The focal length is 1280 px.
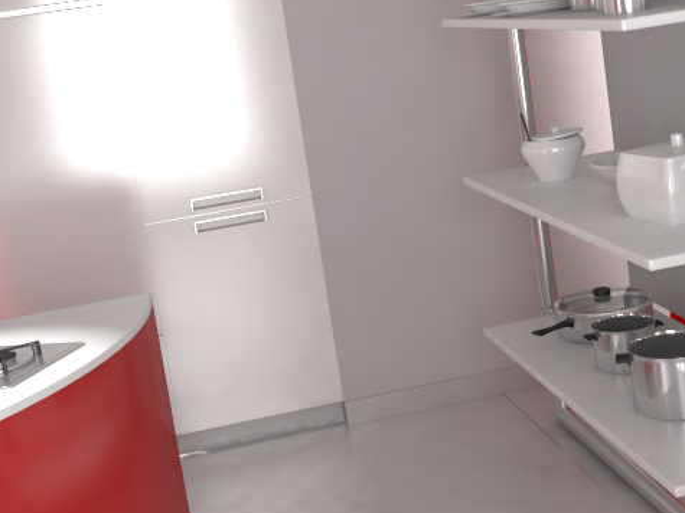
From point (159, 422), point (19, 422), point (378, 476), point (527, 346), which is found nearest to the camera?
point (19, 422)

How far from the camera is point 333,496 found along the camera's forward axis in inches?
162

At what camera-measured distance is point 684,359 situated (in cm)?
311

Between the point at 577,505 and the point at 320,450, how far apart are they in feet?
3.56

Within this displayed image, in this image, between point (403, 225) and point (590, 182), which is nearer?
point (590, 182)

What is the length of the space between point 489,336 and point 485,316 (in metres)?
0.63

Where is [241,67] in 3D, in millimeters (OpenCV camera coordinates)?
(-352, -662, 4445)

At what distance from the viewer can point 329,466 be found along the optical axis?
4.37m

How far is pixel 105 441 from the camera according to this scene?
278 centimetres

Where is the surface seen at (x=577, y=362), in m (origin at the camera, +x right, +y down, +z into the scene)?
(0.68, 0.31, 3.72)

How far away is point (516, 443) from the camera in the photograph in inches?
170

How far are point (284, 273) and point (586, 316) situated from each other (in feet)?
3.97

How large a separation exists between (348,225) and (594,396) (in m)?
1.45

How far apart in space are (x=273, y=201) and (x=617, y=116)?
1240mm

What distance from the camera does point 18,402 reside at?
8.31 feet

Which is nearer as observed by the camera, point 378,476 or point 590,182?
point 590,182

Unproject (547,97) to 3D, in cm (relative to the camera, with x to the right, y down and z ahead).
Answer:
(75, -59, 466)

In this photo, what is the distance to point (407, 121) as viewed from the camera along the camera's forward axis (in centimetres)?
459

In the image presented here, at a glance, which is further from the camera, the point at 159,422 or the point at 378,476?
the point at 378,476

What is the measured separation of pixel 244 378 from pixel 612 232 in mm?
1995

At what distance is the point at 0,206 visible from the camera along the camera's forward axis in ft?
14.4

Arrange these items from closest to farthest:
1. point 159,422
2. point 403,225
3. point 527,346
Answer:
1. point 159,422
2. point 527,346
3. point 403,225

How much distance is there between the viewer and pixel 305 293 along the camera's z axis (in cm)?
463
